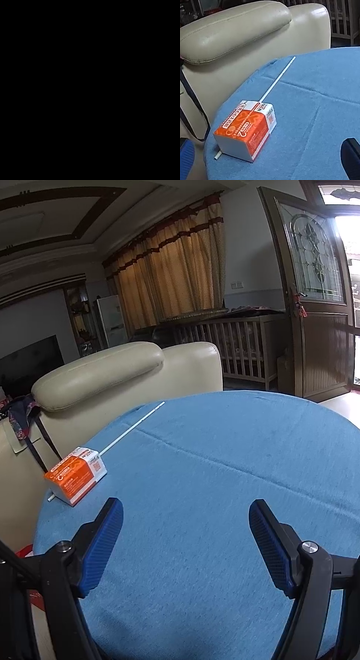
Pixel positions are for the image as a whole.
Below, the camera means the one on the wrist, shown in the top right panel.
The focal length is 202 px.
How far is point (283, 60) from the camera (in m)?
0.849
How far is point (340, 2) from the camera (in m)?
2.014
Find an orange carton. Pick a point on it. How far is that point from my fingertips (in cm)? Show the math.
Where the fingertips would meet: pixel (265, 138), depth ≈ 13.1 cm
Orange carton: pixel (245, 134), depth ≈ 40.5 cm
Forward = object depth − fingertip depth = 40.5 − 13.1 = 27.4 cm
Right of the fingertips ≈ -4.1 cm
Down from the fingertips ≈ 6.4 cm
Straight-line distance = √(forward² + right² + down²) = √(27.4² + (-4.1)² + 6.4²) = 28.4 cm
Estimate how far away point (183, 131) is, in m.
0.640
